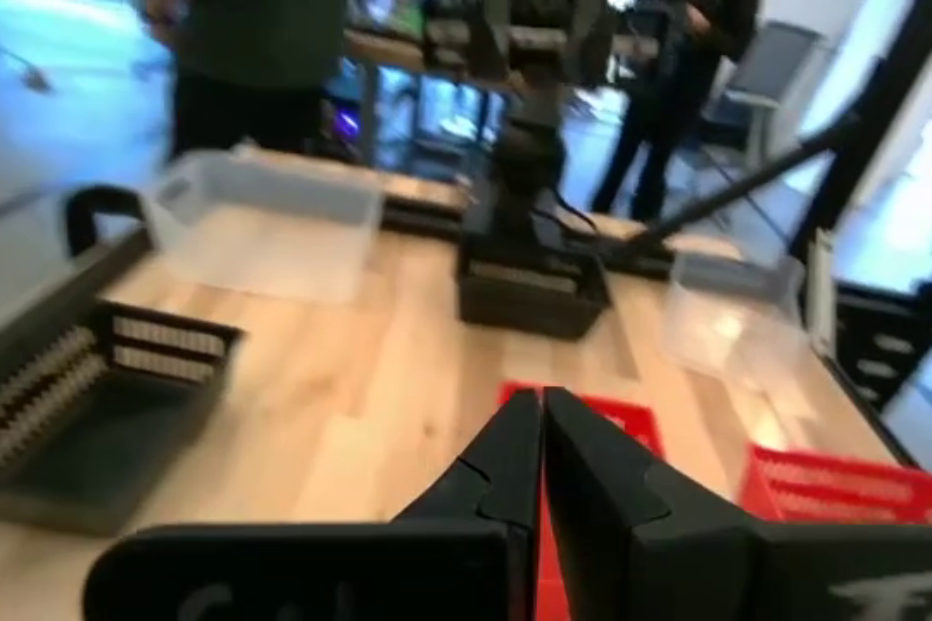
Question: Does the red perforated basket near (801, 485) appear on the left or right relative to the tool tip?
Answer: right

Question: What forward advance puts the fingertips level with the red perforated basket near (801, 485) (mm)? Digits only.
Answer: 242

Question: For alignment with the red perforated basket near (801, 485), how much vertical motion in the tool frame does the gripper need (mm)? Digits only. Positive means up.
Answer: -198

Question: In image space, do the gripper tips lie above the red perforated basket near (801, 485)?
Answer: yes

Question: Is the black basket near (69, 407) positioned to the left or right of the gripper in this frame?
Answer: left

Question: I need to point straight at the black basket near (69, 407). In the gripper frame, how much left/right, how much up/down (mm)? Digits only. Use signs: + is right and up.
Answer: -289, -128

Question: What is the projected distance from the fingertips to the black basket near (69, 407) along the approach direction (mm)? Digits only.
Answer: 229

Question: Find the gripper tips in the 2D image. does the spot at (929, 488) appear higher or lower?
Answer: lower

